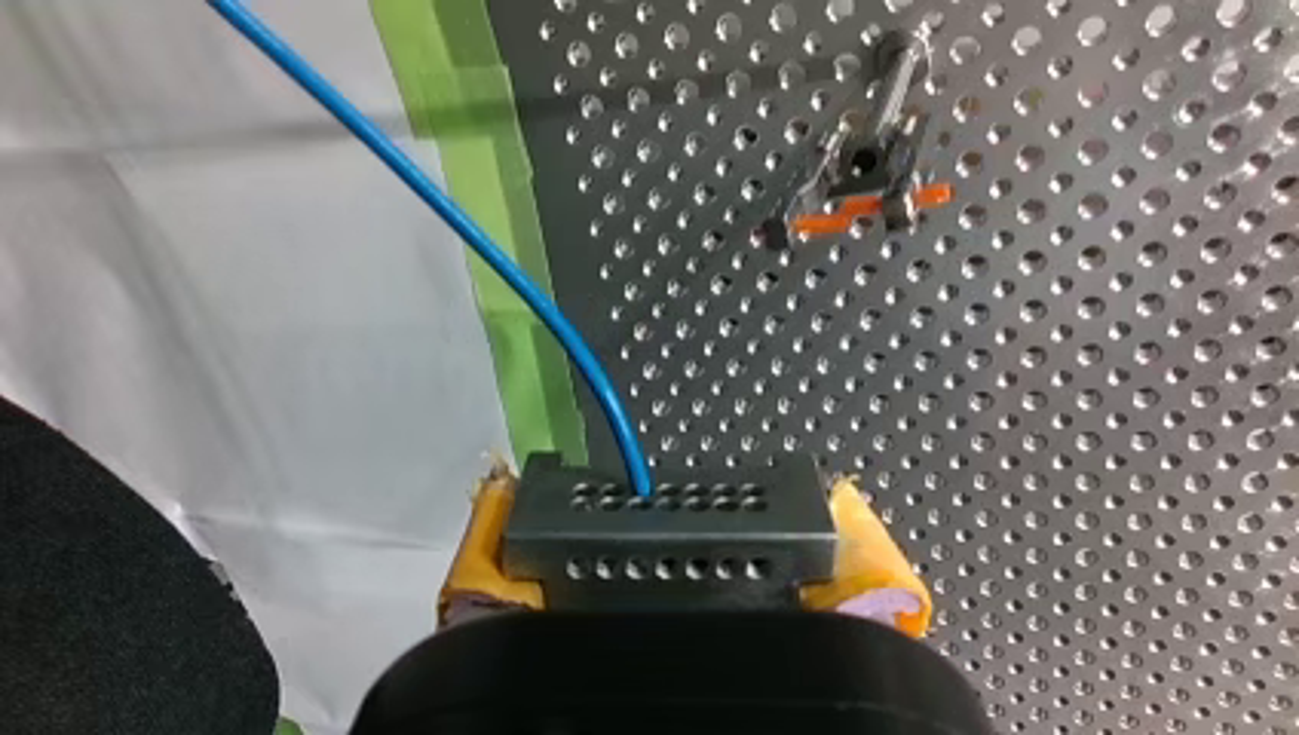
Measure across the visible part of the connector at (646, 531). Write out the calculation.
Actual span ≈ 4.0 cm
Opposite edges: (503, 531), (834, 531)
Span in pixels = 834 - 503 = 331 px
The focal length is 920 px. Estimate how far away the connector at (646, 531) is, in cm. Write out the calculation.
Distance = focal length · actual span / span in pixels = 920 · 4.0 / 331 = 11.1 cm
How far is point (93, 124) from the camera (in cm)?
45.4
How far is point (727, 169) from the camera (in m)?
0.363
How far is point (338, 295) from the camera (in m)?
0.461
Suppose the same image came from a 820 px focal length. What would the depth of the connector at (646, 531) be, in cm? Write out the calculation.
Distance = focal length · actual span / span in pixels = 820 · 4.0 / 331 = 9.9 cm
